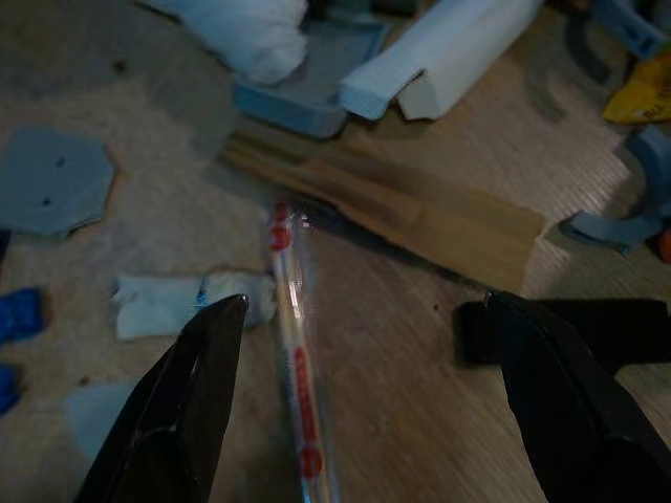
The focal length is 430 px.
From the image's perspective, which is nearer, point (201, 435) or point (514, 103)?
point (201, 435)

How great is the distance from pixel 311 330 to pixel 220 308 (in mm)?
69

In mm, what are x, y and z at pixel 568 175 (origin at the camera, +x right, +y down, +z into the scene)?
(101, -31, 181)

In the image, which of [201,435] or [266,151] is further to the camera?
[266,151]

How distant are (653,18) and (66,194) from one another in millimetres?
254

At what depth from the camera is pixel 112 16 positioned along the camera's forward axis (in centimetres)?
20.1

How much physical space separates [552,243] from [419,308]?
6.1cm

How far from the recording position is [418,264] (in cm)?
17.1

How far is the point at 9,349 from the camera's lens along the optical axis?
0.156 meters

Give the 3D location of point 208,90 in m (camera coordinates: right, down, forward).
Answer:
(-0.056, -0.070, 0.186)

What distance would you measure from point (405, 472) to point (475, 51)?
0.170m

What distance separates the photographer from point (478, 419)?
15.2 cm

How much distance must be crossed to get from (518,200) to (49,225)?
18.9 cm

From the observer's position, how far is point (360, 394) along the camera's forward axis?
0.156 m

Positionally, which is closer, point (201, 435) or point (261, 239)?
point (201, 435)

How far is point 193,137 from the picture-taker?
0.584ft

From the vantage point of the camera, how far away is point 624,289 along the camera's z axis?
166 mm

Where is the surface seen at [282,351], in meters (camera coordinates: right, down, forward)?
(-0.020, 0.040, 0.161)

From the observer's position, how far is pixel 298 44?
0.171 metres

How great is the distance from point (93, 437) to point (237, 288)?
0.069 metres

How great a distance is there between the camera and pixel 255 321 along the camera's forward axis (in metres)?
0.158
